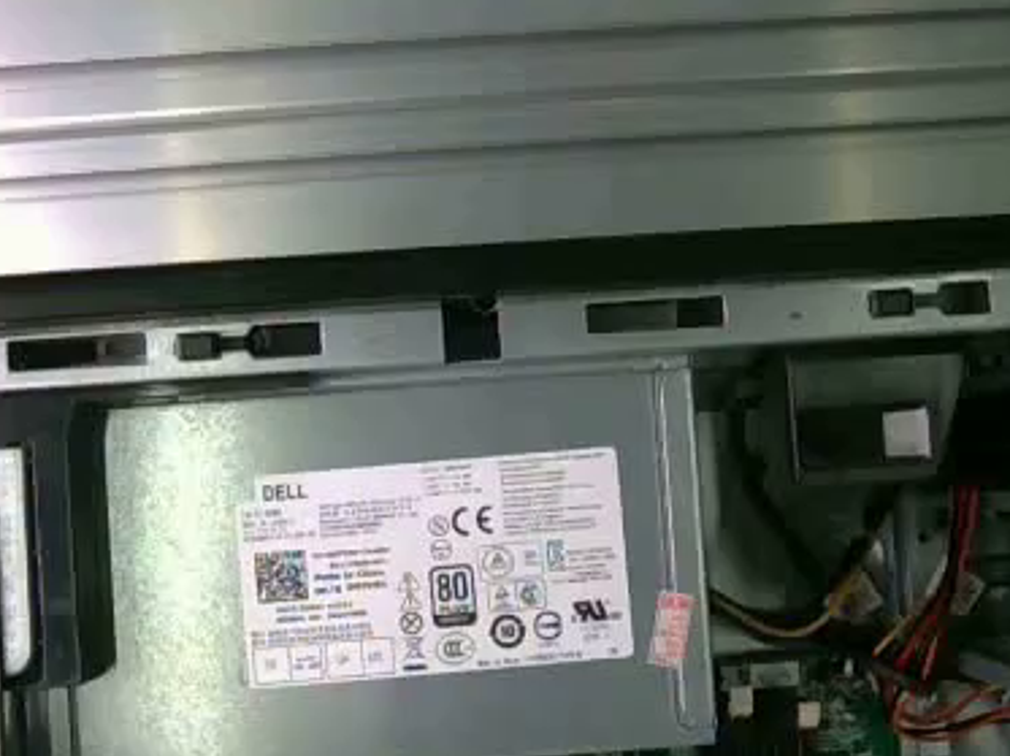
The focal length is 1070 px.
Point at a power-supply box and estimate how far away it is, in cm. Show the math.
Location: (399, 578)
Edges: (109, 592), (700, 549)
Size in the image = √((700 - 109)² + (592 - 549)²) = 593 px
True size ≈ 11.9 cm
Depth = focal length · true size / size in the image = 1070 · 11.9 / 593 = 21.5 cm
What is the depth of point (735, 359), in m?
0.221
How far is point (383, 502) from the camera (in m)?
0.215
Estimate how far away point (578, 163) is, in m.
0.378
